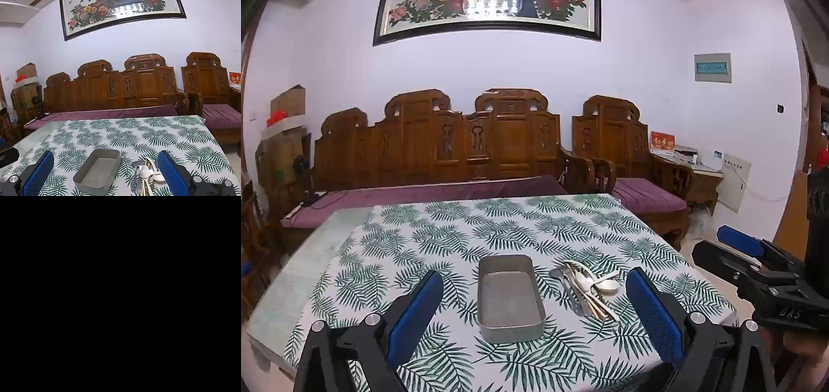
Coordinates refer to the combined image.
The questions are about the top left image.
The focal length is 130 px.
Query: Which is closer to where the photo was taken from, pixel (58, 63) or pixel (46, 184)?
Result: pixel (46, 184)
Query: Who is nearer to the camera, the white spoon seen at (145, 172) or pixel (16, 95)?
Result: white spoon seen at (145, 172)
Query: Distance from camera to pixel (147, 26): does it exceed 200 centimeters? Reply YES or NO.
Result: NO
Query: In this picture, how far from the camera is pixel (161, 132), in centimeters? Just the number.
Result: 68.9
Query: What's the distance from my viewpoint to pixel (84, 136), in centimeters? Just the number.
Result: 76.2
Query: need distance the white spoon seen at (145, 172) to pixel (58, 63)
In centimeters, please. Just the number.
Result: 205.1
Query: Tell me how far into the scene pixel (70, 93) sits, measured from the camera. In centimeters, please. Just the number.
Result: 185.0
